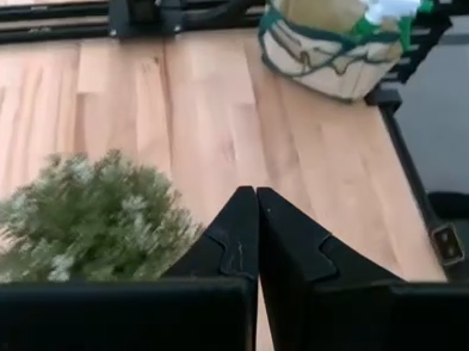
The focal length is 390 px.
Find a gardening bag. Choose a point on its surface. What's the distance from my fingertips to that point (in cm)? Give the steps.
Where the fingertips would meet: pixel (257, 208), depth ≈ 11.0 cm
Gardening bag: pixel (335, 60), depth ≈ 52.1 cm
Ahead = object depth − fingertip depth = 52.1 − 11.0 = 41.1 cm
Right of the fingertips ≈ 14.4 cm
Down from the fingertips ≈ -12.8 cm
Straight-line distance = √(ahead² + right² + down²) = √(41.1² + 14.4² + (-12.8)²) = 45.4 cm
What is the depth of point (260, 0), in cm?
65.5
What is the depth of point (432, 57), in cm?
184.3
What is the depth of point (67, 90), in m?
0.61
